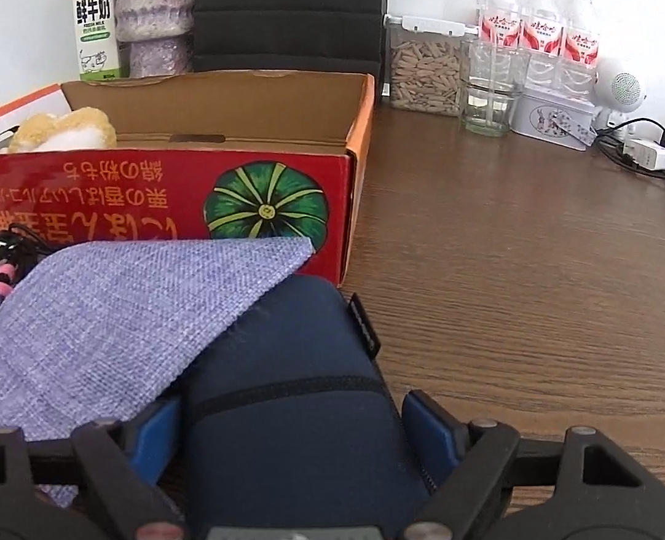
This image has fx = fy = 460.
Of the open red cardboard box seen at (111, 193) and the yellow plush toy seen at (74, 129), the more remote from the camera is the yellow plush toy.
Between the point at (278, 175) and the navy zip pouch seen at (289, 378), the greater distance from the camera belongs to the point at (278, 175).
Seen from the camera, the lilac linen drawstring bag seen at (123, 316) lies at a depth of 0.14 m.
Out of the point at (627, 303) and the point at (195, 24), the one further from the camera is the point at (195, 24).
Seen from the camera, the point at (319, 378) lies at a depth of 0.13 m.
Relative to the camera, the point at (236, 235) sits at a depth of 0.22 m.
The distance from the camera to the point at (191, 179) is 0.20 m.
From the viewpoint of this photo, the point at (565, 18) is 0.51 m away.
